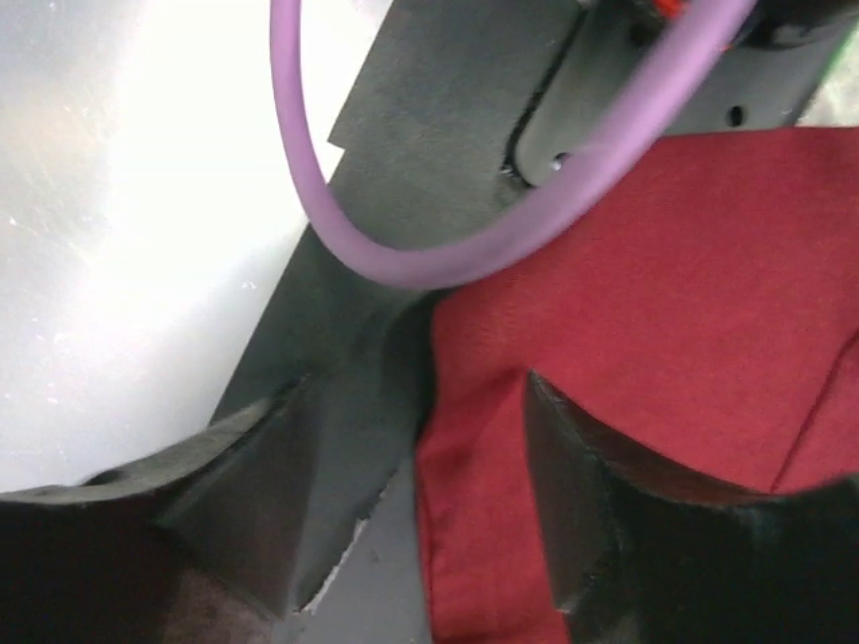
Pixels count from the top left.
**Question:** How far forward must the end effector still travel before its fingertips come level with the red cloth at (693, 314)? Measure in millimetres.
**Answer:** Around 34 mm forward.

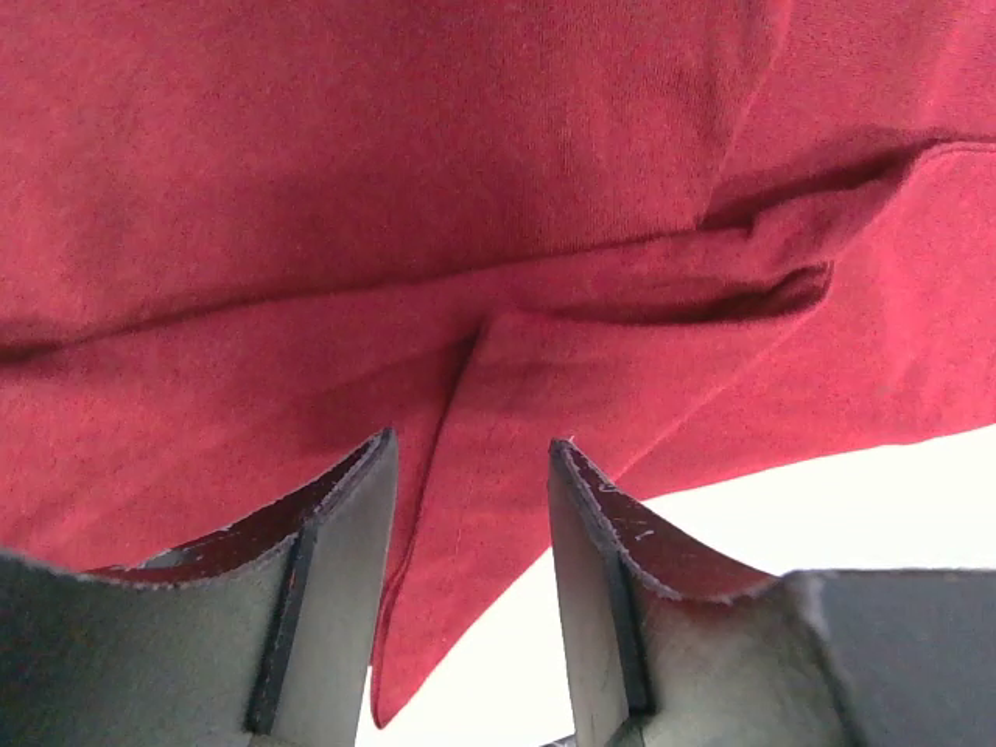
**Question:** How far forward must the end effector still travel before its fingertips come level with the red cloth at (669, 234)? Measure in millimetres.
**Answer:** Around 53 mm forward.

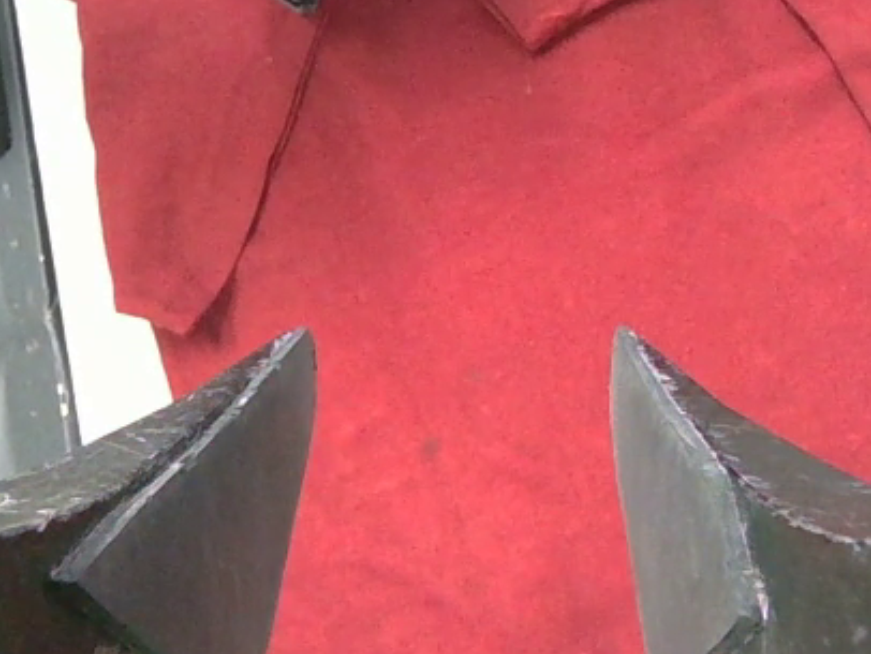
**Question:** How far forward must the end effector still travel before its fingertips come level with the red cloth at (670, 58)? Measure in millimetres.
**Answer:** Around 196 mm forward.

